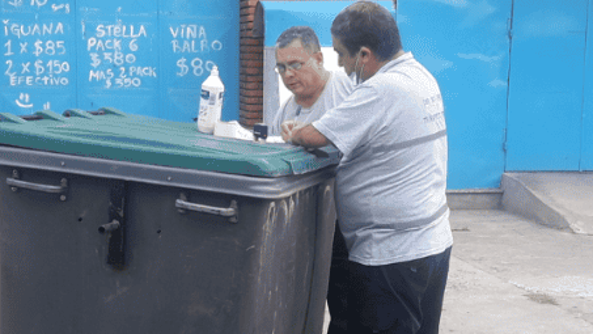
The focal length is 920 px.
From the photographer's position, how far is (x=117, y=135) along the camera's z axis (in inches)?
120

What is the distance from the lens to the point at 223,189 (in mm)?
2867

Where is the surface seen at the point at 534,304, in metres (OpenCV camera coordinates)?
(1.57, 0.90, 6.06)

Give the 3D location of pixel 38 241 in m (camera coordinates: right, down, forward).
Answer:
(-0.87, 0.25, 3.09)

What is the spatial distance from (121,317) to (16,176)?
0.60 metres

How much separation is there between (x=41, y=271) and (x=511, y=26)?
7.80m

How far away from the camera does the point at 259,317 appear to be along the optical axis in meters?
2.97

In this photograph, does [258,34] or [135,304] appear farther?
[258,34]

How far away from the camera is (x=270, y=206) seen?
9.56 feet

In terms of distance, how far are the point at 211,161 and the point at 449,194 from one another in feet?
23.8

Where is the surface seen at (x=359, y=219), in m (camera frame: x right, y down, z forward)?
(0.23, 0.19, 3.39)

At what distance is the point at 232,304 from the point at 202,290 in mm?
109

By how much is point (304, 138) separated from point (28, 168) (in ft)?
3.13

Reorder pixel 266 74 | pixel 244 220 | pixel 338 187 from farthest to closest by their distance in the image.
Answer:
1. pixel 266 74
2. pixel 338 187
3. pixel 244 220

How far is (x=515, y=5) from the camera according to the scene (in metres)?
9.96

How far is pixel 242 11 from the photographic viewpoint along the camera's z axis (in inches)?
373

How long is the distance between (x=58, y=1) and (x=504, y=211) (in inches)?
201

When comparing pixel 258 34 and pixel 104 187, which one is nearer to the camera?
pixel 104 187

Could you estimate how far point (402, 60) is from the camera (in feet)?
11.3

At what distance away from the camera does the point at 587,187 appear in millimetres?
9694

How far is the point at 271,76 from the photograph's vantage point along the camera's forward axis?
8784 mm

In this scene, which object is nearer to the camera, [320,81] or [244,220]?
[244,220]

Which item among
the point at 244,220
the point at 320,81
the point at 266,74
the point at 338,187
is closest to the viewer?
the point at 244,220
